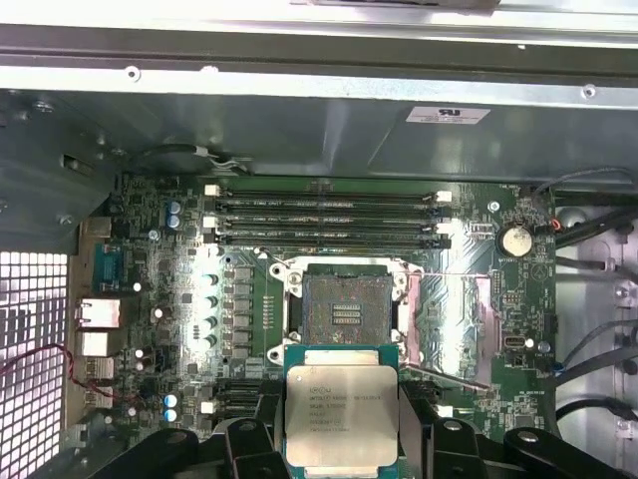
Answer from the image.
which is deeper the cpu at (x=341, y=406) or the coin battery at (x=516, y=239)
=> It's the coin battery.
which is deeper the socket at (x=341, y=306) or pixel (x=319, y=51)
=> It's the socket at (x=341, y=306).
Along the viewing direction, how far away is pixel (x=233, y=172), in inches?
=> I'd estimate 10.3 inches.
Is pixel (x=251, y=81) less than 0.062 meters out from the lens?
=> nope
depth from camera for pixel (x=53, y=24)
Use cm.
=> Somewhere near 11.4 centimeters.
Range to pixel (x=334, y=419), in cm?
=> 14.5 centimeters or so.
